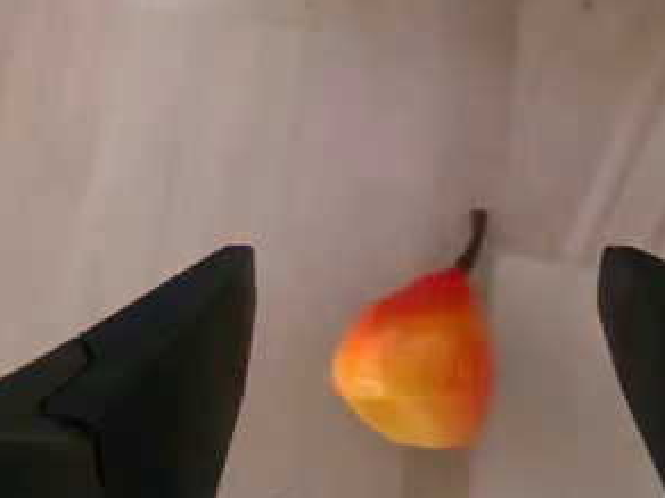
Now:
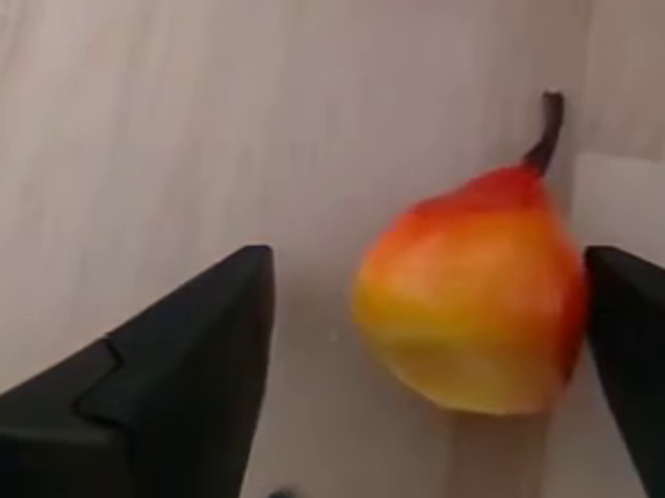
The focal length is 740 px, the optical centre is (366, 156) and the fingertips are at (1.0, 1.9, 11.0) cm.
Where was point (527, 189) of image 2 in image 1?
[450, 295]
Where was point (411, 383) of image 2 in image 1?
[373, 425]
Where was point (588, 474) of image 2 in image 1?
[501, 488]
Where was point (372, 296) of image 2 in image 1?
[346, 368]
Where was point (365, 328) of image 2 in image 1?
[341, 388]
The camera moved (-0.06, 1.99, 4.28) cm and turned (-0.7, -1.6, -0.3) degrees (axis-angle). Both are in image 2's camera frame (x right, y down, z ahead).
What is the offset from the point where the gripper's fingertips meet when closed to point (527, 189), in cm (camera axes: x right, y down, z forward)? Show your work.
Match in image 1: (450, 295)
Lens distortion: small
Corrected for the turn = (450, 295) rotated by (0.7, 1.6, 0.3) degrees = (470, 287)
Disparity in y = 287 - 189 = 98 px
Pixels from centre = 287 - 156 = 131 px
Depth = (focal length * move down - pixels from centre * move ahead) / disparity = (740 * 1.99 - 131 * 4.28) / 98 = (1472.6 - 560.68) / 98 = 911.92 / 98 = 9.3 cm
Right of the camera = (x - centre x) * depth / focal length = (527 - 366) * 9.3 / 740 = 2.0 cm
Down from the camera = (y - centre y) * depth / focal length = (189 - 156) * 9.3 / 740 = 0.4 cm
Offset = (right, down, depth) - fingertips = (2.0, 0.4, 9.3) - (1.0, 1.9, 11.0) = (1.0, -1.5, -1.7) cm
Between the fingers? no
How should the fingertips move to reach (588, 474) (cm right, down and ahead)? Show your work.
Match in image 1: (501, 488)
Lens distortion: small
Corrected for the turn = (501, 488) rotated by (0.7, 1.6, 0.3) degrees = (520, 480)
Disparity in x = 520 - 588 = -68 px
Pixels from centre = 520 - 366 = 154 px
Depth = (focal length * move right - pixels from centre * move ahead) / disparity = (740 * (-0.06) - 154 * 4.28) / (-68) = (-44.4 - 659.12) / (-68) = -703.52 / (-68) = 10.3 cm
Right of the camera = (x - centre x) * depth / focal length = (588 - 366) * 10.3 / 740 = 3.1 cm
Down from the camera = (y - centre y) * depth / focal length = (474 - 156) * 10.3 / 740 = 4.4 cm
Offset = (right, down, depth) - fingertips = (3.1, 4.4, 10.3) - (1.0, 1.9, 11.0) = (2.1, 2.5, -0.7) cm
Between the fingers? no
